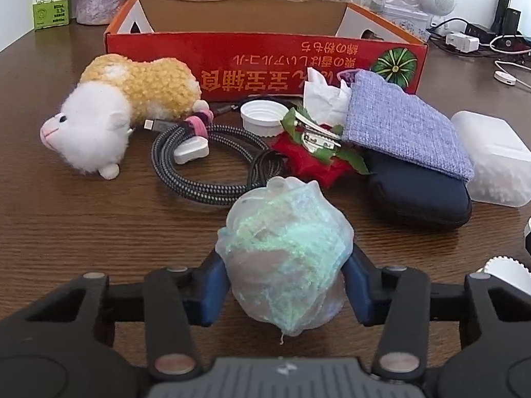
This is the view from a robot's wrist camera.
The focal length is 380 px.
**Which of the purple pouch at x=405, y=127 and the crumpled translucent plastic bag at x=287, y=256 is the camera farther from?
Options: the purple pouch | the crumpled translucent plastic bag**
the purple pouch

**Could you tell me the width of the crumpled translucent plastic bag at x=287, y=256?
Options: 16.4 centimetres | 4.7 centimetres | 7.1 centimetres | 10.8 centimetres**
4.7 centimetres

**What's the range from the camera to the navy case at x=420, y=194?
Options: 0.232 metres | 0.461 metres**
0.232 metres

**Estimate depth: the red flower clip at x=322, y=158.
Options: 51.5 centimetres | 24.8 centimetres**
24.8 centimetres

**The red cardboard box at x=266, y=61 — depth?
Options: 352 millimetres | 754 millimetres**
352 millimetres

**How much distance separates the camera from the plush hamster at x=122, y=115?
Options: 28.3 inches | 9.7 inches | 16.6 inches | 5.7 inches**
9.7 inches

